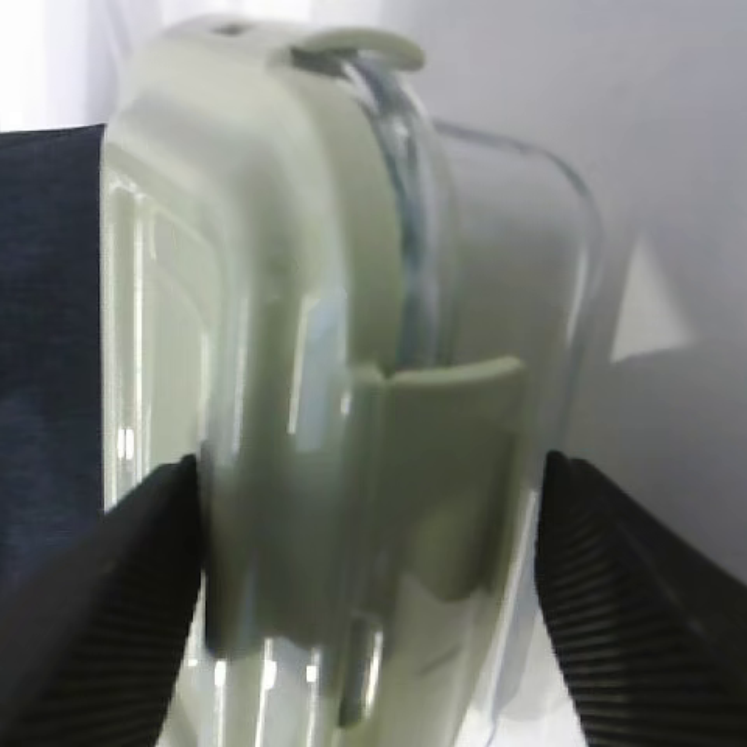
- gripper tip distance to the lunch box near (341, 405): 4 cm
